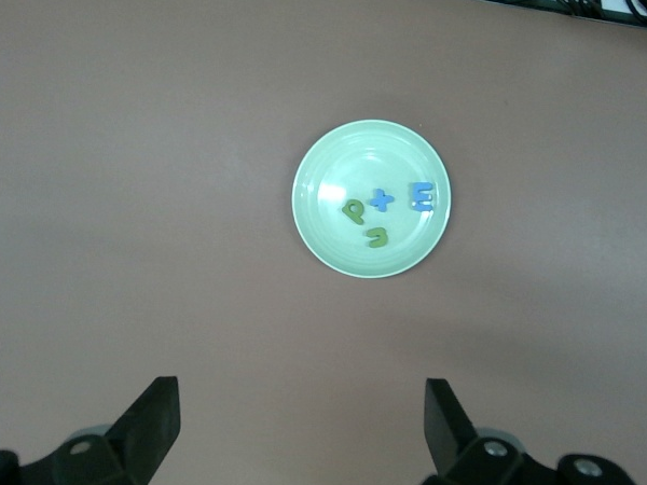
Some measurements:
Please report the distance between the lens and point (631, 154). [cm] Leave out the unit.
51.4
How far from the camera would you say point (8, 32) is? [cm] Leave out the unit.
59.9
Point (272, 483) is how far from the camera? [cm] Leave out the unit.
59.1
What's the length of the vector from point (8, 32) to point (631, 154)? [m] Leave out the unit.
0.860
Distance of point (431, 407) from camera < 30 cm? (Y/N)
Y
